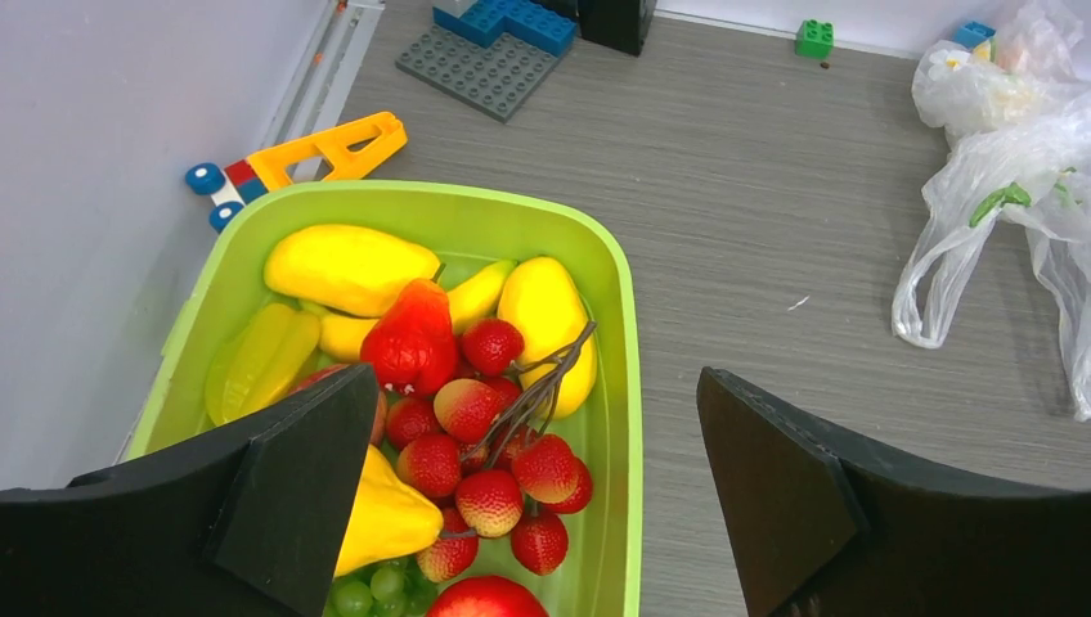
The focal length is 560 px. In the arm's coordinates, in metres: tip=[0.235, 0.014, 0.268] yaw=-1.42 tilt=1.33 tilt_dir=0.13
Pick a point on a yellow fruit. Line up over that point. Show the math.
Yellow fruit: at (342, 266)
Spot straight below the gripper: (514, 489)
Offset right in the image ≈ -0.122 m
Offset up in the image ≈ 0.149 m
Image right, in the arm's axes = (cos(yaw), sin(yaw)) = (cos(-1.42), sin(-1.42)) = (0.150, -0.989)
Image up, in the arm's axes = (-sin(yaw), cos(yaw)) = (0.989, 0.150)
Move = offset right × image right + offset up × image up = -0.122 × (0.150, -0.989) + 0.149 × (0.989, 0.150) = (0.129, 0.143) m
Goal = tip + move = (0.235, 0.014) + (0.129, 0.143) = (0.364, 0.157) m
Length of the move = √(0.129² + 0.143²) = 0.193 m
Lined up before moving (within 0.02 m)? 0.193 ≥ 0.02, so no
